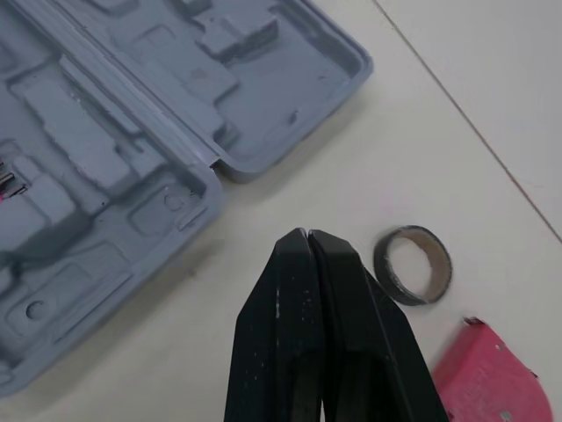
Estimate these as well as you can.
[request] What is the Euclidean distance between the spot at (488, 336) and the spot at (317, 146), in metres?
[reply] 0.143 m.
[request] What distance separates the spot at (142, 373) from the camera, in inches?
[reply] 5.8 in.
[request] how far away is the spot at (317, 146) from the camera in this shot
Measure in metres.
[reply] 0.209 m.
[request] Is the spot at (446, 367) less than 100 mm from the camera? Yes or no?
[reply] No.
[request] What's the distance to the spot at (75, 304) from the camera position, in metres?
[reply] 0.141 m.
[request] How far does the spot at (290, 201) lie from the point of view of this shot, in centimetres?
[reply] 19.2 cm.
